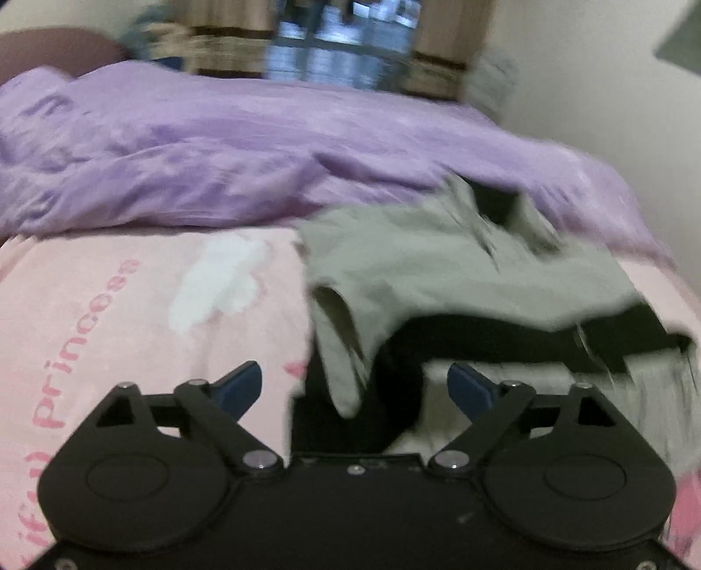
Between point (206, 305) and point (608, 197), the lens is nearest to point (206, 305).
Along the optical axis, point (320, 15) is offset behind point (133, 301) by 204.1 centimeters.
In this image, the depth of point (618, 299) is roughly 32.6 centimeters.
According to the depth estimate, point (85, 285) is 24.6 centimeters from the camera.
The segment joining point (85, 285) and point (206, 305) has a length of 14.5 centimeters.
